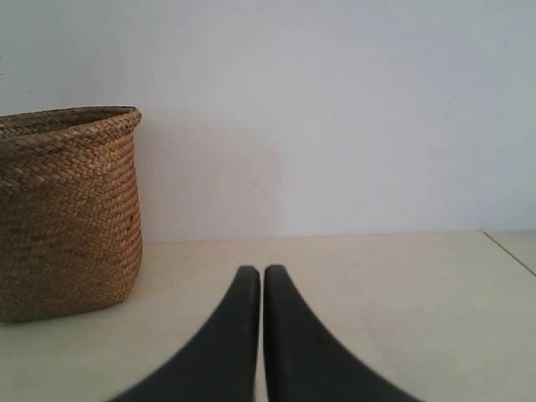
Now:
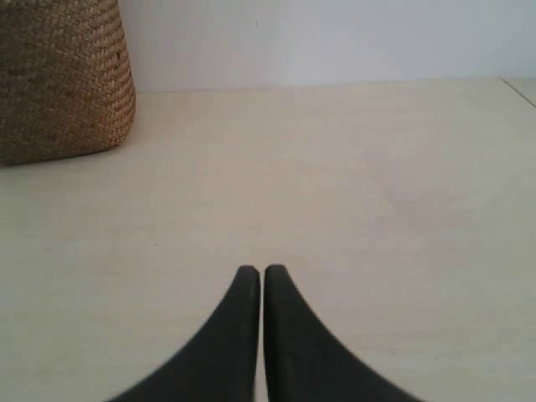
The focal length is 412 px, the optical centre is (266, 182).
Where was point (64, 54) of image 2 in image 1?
[84, 220]
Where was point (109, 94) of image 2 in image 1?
[119, 253]
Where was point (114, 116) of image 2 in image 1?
[121, 274]
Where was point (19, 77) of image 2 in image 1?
[40, 242]
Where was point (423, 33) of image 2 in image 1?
[405, 192]
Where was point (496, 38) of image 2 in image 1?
[471, 196]
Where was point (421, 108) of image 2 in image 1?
[411, 261]
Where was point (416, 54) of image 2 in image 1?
[401, 209]
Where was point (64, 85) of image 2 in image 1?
[79, 248]
